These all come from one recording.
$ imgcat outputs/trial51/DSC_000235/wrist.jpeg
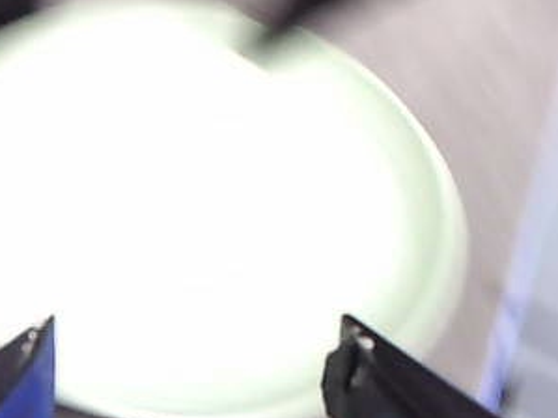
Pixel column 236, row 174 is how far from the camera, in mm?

390 mm

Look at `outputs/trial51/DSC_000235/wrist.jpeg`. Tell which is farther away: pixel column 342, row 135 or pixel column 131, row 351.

pixel column 342, row 135

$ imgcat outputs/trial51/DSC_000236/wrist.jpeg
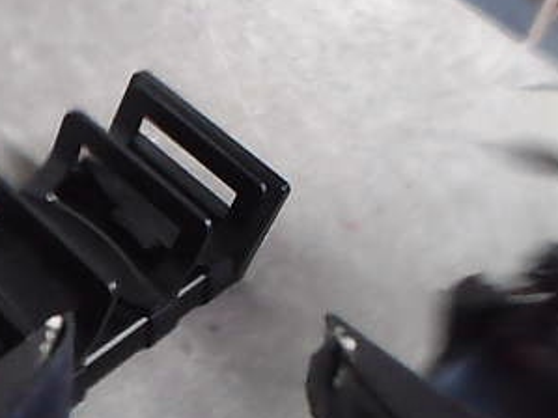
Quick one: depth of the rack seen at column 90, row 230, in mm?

459 mm

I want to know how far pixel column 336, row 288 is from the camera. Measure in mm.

549 mm

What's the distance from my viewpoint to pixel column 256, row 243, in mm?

494 mm

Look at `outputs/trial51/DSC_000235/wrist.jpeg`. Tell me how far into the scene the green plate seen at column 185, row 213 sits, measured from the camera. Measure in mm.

372 mm

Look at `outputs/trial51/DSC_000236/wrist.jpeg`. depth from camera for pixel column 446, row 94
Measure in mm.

799 mm

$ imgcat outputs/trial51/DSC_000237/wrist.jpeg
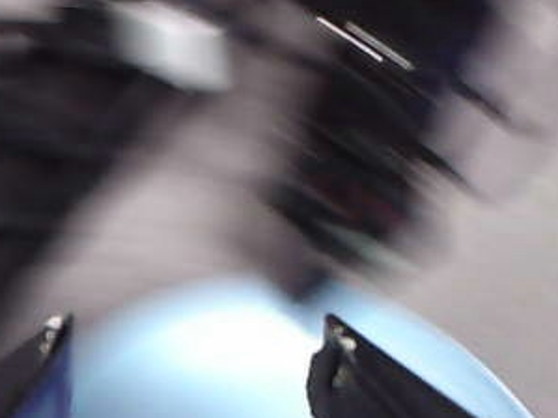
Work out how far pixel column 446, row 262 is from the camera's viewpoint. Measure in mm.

401 mm

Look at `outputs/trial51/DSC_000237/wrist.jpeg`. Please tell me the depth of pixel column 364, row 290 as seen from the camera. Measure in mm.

397 mm

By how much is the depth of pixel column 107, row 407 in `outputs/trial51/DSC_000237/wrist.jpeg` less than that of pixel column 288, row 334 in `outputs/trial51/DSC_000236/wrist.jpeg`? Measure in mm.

129 mm

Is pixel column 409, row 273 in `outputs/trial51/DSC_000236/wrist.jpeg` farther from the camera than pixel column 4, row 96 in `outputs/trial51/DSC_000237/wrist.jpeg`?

yes

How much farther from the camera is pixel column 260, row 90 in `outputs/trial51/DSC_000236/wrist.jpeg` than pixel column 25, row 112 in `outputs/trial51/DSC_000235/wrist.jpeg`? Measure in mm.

306 mm

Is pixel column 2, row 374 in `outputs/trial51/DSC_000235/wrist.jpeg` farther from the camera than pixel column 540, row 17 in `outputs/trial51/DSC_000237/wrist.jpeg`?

no

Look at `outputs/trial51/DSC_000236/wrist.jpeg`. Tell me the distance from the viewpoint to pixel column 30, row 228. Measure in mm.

389 mm

